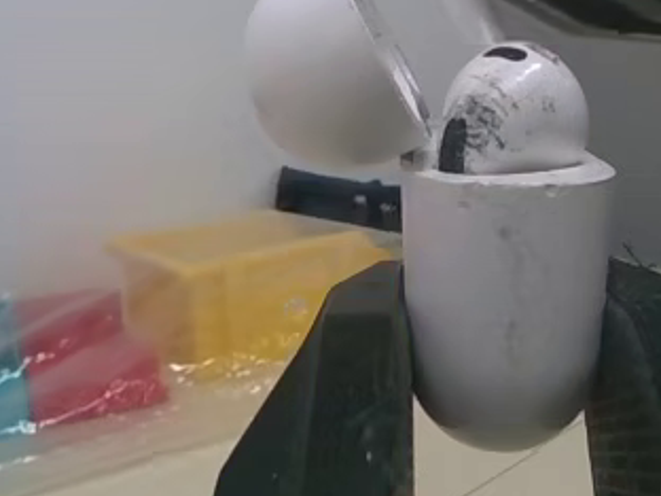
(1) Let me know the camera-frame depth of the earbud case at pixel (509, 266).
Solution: 7.4 centimeters
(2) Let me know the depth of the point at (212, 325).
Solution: 55.0 centimeters
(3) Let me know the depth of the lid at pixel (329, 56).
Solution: 7.8 centimeters
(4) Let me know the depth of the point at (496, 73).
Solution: 7.6 centimeters
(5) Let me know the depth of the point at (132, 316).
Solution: 57.3 centimeters
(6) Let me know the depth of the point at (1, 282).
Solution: 64.0 centimeters
